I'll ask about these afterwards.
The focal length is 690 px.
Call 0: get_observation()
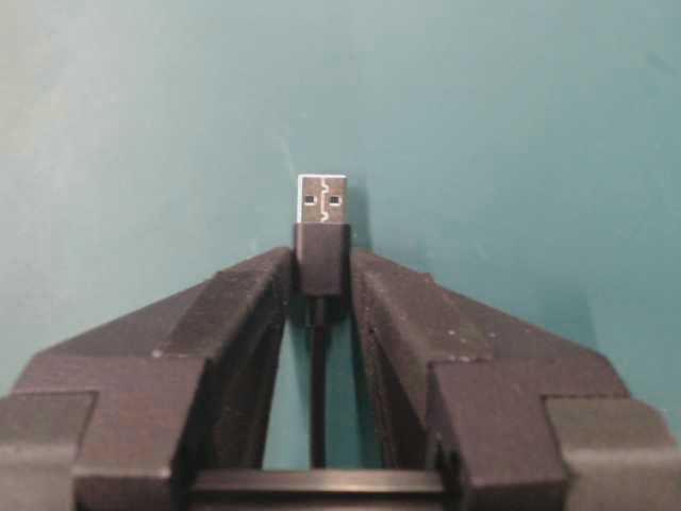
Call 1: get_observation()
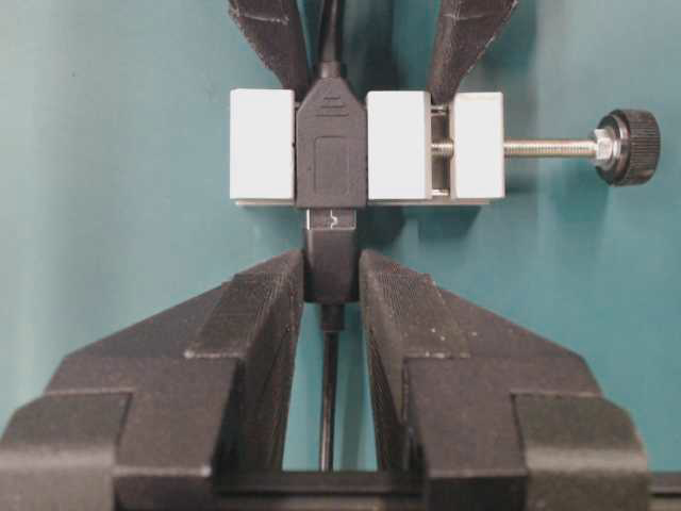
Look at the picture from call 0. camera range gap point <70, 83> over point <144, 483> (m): 0.110
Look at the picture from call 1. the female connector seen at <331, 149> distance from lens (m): 0.166
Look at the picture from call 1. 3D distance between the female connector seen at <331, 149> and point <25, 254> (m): 0.078
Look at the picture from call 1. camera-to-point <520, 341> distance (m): 0.093
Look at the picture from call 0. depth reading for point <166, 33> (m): 0.173
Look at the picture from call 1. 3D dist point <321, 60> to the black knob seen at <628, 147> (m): 0.074
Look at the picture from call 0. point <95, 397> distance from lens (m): 0.074
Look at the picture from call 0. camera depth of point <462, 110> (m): 0.159
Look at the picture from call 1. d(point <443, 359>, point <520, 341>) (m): 0.013
